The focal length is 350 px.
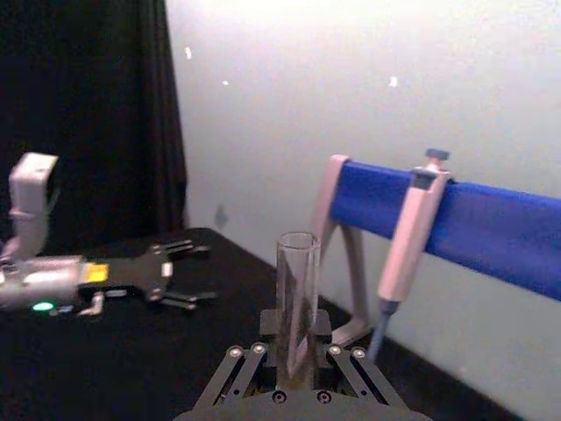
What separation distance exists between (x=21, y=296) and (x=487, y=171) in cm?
51.2

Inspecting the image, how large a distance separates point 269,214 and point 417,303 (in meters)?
0.346

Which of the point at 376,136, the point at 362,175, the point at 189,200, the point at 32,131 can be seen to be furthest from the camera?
the point at 189,200

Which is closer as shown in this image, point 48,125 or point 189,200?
point 48,125

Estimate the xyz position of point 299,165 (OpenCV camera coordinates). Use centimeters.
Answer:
(3.7, -8.1, 61.9)

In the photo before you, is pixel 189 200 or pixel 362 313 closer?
pixel 362 313

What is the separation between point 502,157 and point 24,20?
97.2cm

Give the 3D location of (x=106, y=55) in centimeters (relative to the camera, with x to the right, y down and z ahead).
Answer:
(-44.1, -39.8, 87.8)

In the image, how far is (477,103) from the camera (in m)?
0.369

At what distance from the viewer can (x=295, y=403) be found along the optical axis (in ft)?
0.317

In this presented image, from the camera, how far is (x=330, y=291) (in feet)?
1.988

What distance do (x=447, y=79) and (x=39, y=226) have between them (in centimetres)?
45.4

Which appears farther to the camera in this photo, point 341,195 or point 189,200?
point 189,200

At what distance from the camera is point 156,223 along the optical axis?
104.1 centimetres

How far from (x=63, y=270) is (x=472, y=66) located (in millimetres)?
493

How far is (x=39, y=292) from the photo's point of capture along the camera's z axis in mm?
360

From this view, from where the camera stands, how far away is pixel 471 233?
280mm

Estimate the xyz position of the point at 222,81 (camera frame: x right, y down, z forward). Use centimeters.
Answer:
(-12.7, -29.2, 77.6)

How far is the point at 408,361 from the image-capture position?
46.1 centimetres

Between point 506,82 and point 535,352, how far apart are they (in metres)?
0.284

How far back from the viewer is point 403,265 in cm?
29.6

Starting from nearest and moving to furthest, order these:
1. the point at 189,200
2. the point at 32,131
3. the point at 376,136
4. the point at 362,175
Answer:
the point at 362,175 < the point at 376,136 < the point at 32,131 < the point at 189,200

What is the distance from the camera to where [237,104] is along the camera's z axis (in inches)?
29.19
